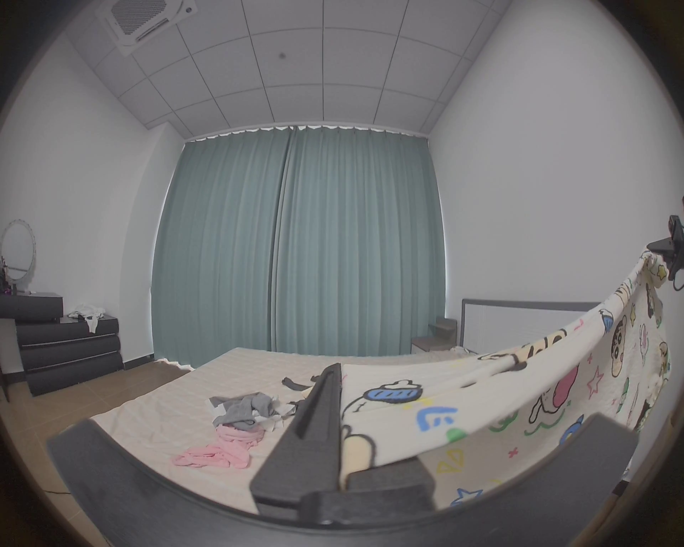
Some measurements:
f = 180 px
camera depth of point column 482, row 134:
1.0 m.
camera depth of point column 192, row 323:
1.6 m.
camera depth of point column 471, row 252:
1.4 m.
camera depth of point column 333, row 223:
1.8 m.
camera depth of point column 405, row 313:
1.7 m.
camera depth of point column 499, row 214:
1.0 m.
